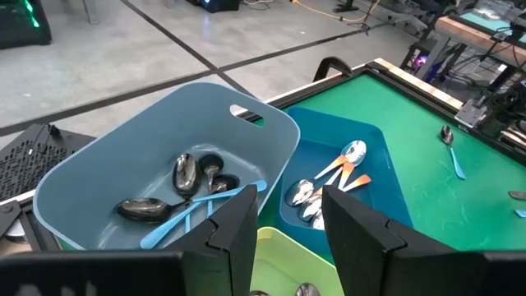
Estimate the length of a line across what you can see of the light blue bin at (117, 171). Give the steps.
Physical span ≈ 27.9 cm
Edge pixels: (34, 205), (296, 125)
Apparent span = √((296 - 34)² + (205 - 125)²) = 274 px
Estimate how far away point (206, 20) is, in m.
2.78
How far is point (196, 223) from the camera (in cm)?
34.5
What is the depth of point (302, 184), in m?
0.44
